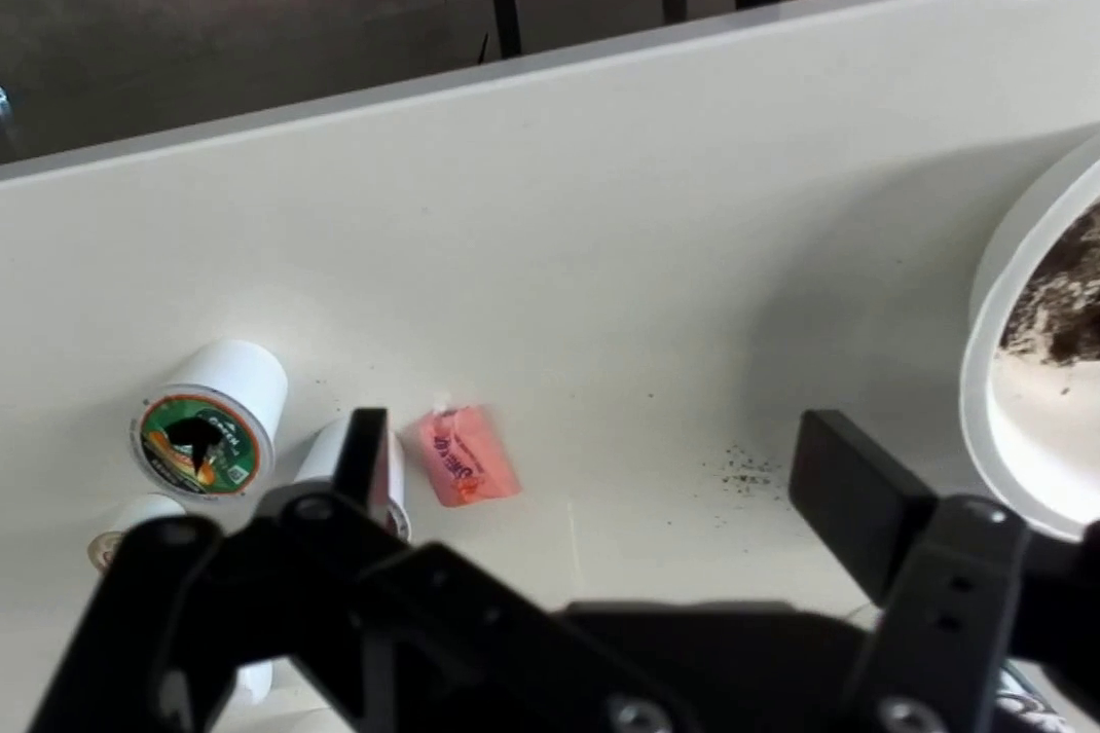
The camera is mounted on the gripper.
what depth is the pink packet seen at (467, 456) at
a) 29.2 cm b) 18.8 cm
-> a
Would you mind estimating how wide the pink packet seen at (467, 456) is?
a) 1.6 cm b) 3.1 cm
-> b
